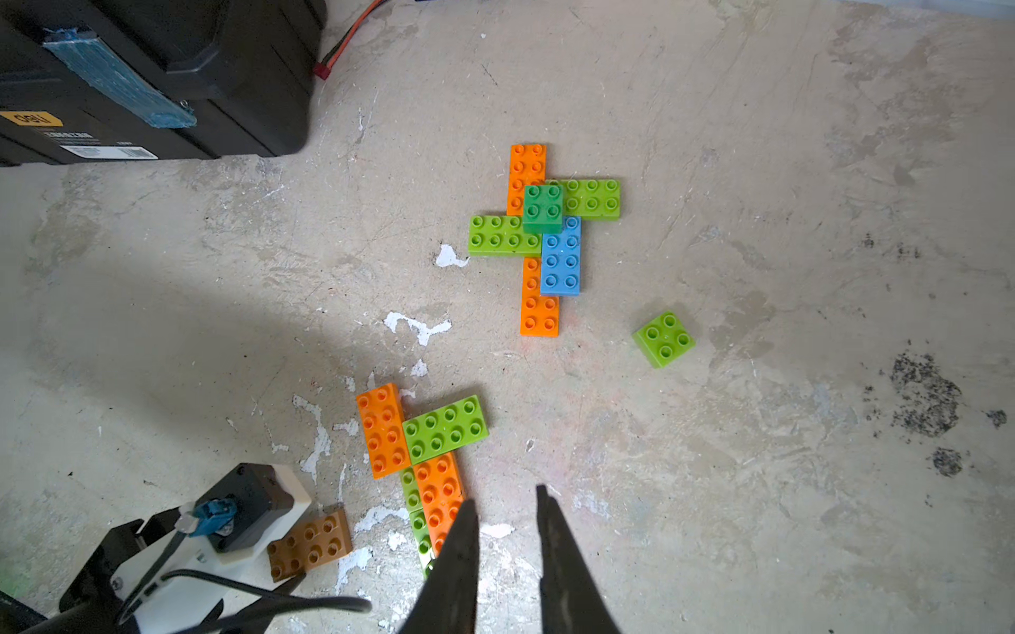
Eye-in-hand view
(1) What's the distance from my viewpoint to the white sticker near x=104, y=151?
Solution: Looks like 14 inches.
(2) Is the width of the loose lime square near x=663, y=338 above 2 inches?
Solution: No
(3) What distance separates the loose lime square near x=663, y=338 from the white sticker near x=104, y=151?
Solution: Somewhere around 22 inches.
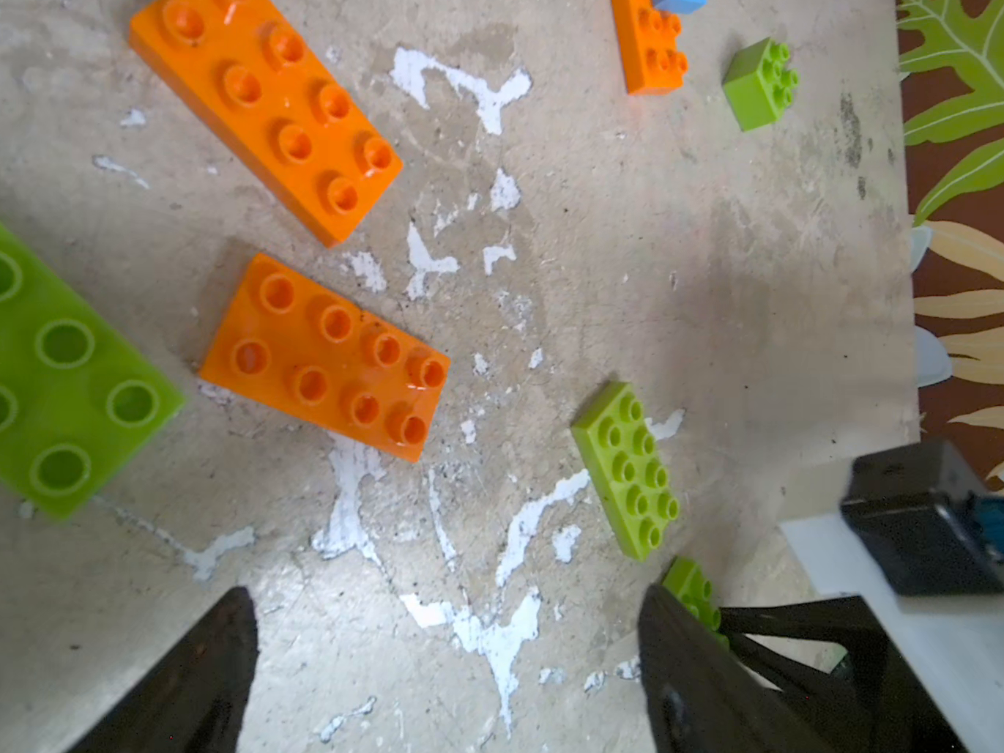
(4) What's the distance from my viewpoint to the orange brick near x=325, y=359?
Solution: Looks like 5 inches.
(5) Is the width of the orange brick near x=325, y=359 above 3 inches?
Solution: No
